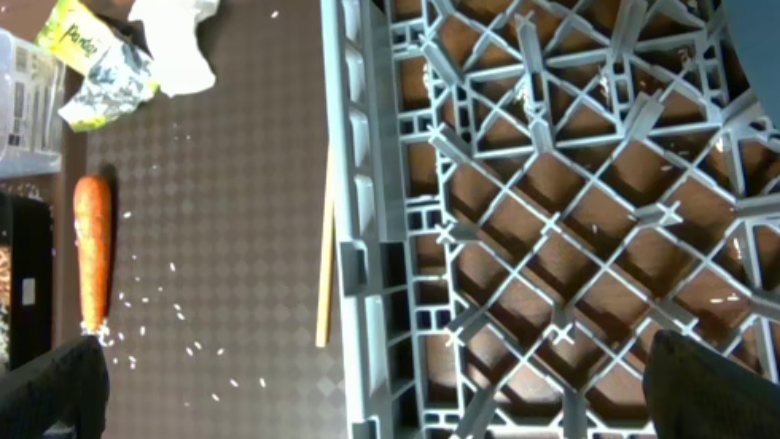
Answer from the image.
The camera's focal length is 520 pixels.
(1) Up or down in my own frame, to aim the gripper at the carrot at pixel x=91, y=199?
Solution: down
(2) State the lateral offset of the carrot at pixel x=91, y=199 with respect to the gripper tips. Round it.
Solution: 25cm left
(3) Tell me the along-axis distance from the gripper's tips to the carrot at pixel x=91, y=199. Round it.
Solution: 33cm
